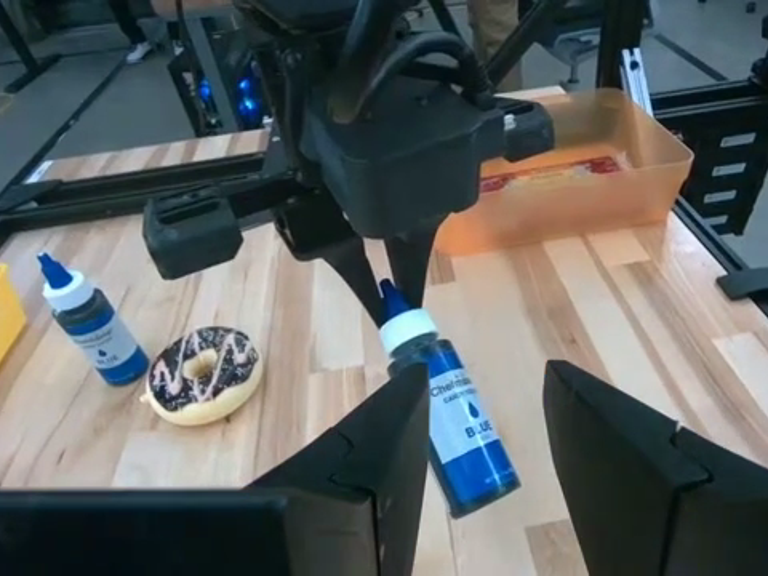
Q: If the image were flipped top-to-bottom, would the dark donut lie to the right or left of the blue nozzle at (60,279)?
A: Right.
Q: Tapping the blue nozzle on its left side as the camera sees it: will that move the blue nozzle away from the dark donut?
A: No.
Q: Is there more horizontal room between the small bottle at (84,311) and the right edge of the photo than between it and the left edge?
A: Yes.
